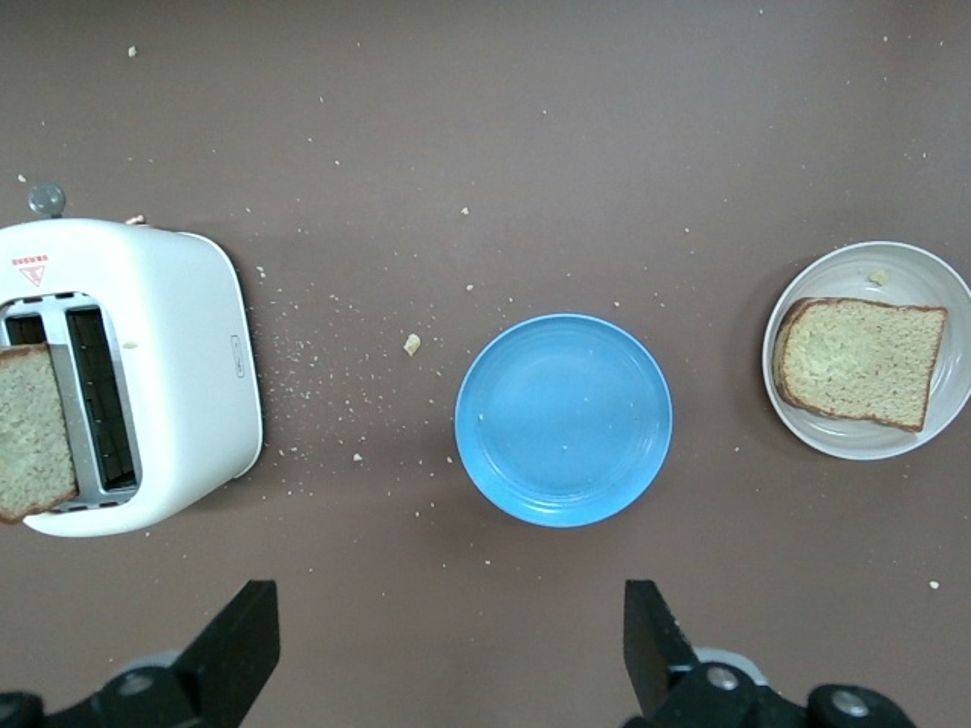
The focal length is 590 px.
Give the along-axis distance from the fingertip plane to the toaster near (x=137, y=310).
I'd say 23.5 cm.
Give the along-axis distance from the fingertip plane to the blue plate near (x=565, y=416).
I'd say 38.7 cm.
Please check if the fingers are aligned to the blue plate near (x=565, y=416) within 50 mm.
no
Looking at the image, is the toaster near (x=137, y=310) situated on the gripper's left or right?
Left for the toaster near (x=137, y=310).
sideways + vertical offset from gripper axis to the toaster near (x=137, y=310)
You'd move 22.7 cm left and 8.3 cm up.
